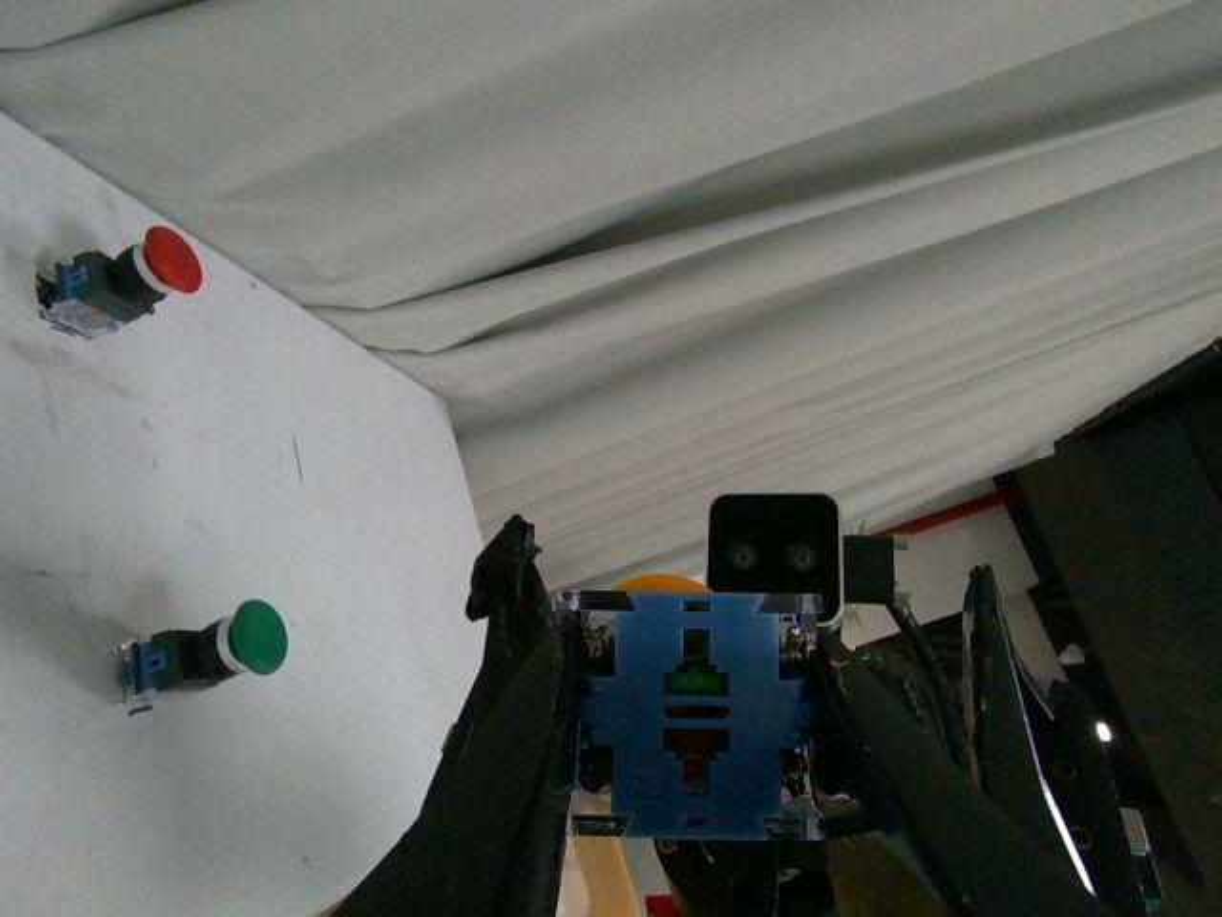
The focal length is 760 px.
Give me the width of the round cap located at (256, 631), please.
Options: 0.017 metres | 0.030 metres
0.030 metres
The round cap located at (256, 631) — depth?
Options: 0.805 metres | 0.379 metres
0.379 metres
